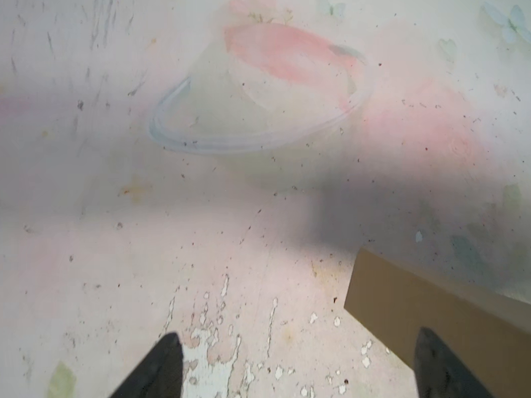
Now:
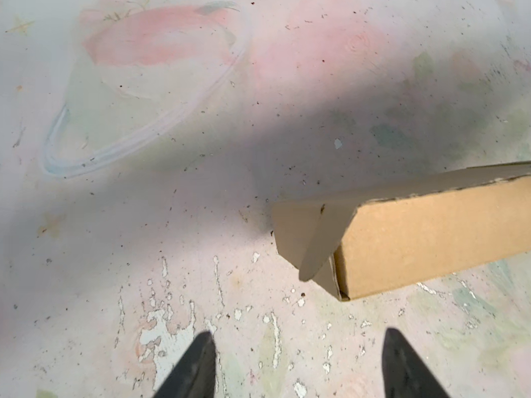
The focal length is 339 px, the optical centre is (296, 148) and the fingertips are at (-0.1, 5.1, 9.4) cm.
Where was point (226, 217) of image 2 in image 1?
[298, 261]
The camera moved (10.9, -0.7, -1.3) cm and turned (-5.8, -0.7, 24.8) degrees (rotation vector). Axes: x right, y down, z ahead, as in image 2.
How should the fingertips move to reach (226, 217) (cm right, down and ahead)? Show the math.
Match in image 1: (298, 261)
Lens distortion: small
Corrected for the turn = (298, 261) rotated by (5.8, 0.7, -24.8) degrees = (341, 213)
Parallax in x = 341 - 226 = 115 px
Pixels from centre = 341 - 296 = 45 px
Depth = (focal length × move right - pixels from centre × move ahead) / parallax = (339 × 10.9 - 45 × (-1.3)) / 115 = (3695.1 - (-58.5)) / 115 = 3753.6 / 115 = 32.6 cm
Right of the camera ≈ -6.7 cm
Down from the camera ≈ 6.1 cm
From the fingertips = (right, down, depth) - fingertips = (-6.7, 6.1, 32.6) - (-0.1, 5.1, 9.4) = (-6.6, 1.0, 23.2) cm
Between the fingers? no
